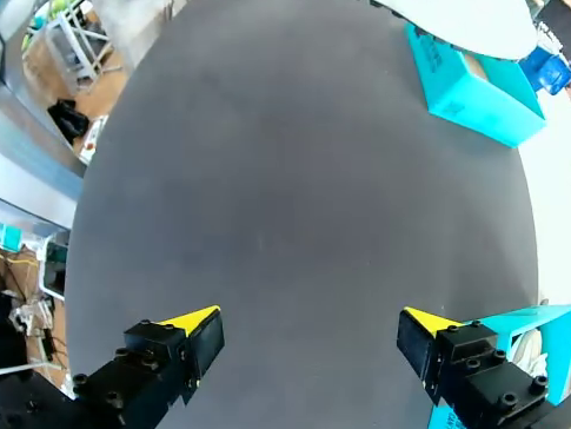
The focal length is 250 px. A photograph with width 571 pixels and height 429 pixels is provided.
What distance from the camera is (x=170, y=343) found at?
0.068 metres

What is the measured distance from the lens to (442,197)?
0.369m

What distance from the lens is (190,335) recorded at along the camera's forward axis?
82 millimetres

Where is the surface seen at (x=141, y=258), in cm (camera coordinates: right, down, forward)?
(-21.1, 6.2, 31.5)

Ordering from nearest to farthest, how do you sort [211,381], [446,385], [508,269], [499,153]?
[446,385] → [211,381] → [508,269] → [499,153]

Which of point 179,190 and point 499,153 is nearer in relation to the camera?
point 179,190

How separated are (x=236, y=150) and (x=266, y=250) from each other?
15.9cm

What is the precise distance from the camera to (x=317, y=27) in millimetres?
472

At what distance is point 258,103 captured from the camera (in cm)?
39.4

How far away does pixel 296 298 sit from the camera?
31.5cm

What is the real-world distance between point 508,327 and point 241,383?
0.376 metres

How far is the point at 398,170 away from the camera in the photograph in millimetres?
376

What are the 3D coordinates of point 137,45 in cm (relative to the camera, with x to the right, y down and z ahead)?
(-53.7, -58.5, 59.9)

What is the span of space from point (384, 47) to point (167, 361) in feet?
2.189

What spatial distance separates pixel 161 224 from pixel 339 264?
261mm

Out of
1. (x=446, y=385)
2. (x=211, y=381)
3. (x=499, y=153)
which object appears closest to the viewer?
(x=446, y=385)

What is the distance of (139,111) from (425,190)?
1.759 feet

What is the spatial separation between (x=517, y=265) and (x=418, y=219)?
29.3 centimetres

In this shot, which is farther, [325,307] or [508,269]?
[508,269]

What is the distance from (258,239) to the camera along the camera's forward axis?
1.093 feet

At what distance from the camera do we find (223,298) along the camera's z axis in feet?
1.015

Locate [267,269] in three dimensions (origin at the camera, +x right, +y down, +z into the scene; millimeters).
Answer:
(-24, 72, 323)

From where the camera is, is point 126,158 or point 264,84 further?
point 264,84
